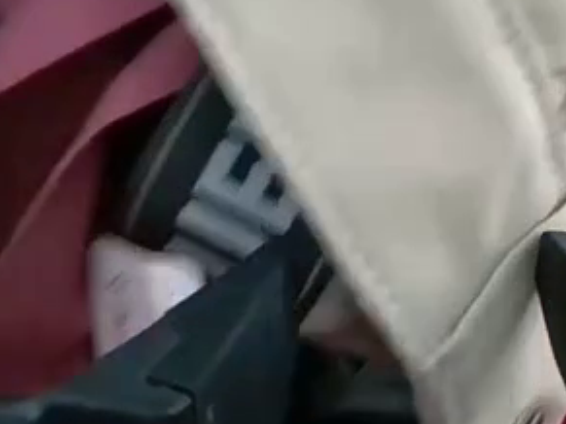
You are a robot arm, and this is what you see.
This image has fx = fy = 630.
What depth would a depth sensor at the camera report for the spot at pixel (296, 34)?
A. 10cm B. 20cm C. 14cm
=> A
farther from camera: the spot at pixel (364, 39) than the spot at pixel (177, 384)?
A. No B. Yes
=> B
Tell me how far into the scene the spot at pixel (551, 189) sits, measured from the camera.
A. 10cm B. 6cm
=> A
Is the spot at pixel (323, 2) less than 4cm out from the lens?
A. No B. Yes
=> A
Based on this photo, what's the distance between the spot at pixel (296, 34) and the spot at pixel (557, 216)?
A. 12cm B. 25cm C. 5cm
=> C
Please report the distance between the lens and the spot at pixel (557, 216).
A. 5cm B. 10cm
=> B
Could you tell me how far apart the spot at pixel (323, 2) and the spot at pixel (477, 288) really are?
A. 3cm B. 5cm
=> B
How far does the camera sit from the spot at pixel (477, 288)?
A. 10cm B. 20cm C. 38cm
=> A
